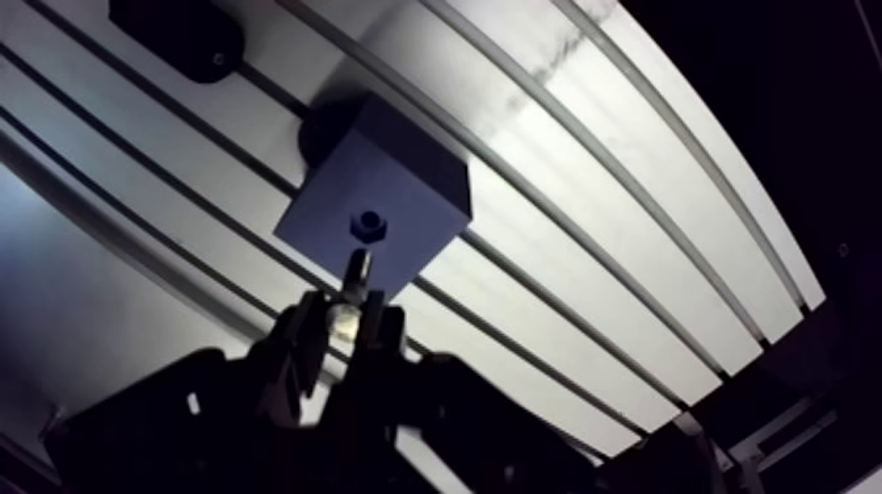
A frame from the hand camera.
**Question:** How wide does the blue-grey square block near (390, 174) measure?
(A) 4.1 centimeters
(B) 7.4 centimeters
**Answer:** B

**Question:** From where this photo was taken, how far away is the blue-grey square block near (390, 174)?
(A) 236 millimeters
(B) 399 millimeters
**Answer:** A

